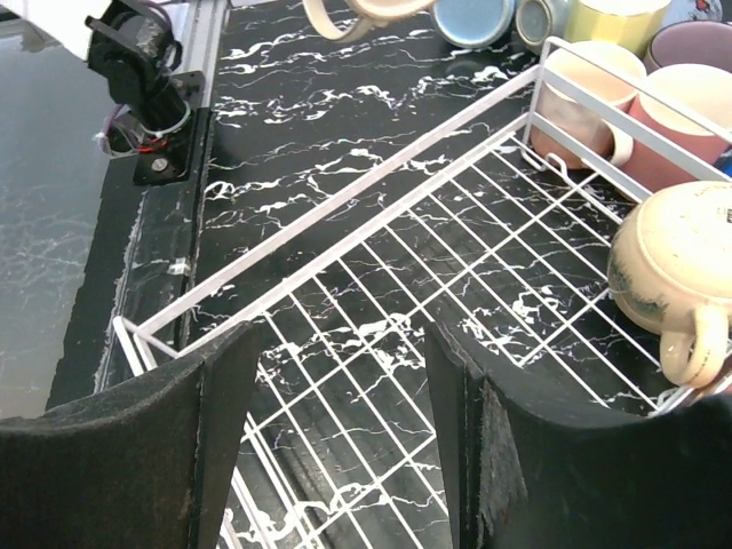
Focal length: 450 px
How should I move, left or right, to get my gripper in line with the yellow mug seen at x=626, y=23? right
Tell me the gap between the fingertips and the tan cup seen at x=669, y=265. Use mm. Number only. 233
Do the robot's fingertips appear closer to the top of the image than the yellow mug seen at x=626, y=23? no
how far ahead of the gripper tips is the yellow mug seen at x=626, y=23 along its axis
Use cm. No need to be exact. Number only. 35
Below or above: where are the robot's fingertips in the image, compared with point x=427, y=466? above
